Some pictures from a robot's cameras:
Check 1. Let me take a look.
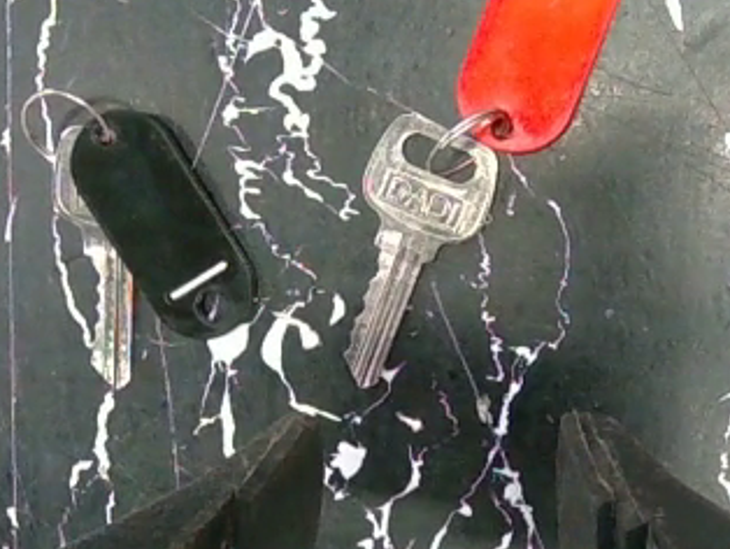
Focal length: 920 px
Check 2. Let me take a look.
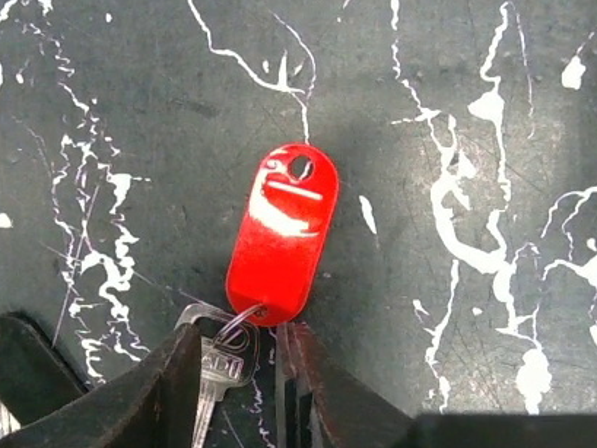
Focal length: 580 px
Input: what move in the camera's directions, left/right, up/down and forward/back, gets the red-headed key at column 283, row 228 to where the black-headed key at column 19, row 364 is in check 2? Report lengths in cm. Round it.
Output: left 8 cm; down 4 cm; forward 2 cm
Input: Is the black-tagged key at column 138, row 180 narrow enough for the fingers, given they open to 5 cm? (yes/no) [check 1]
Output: yes
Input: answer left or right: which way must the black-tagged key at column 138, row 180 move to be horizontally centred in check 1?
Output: right
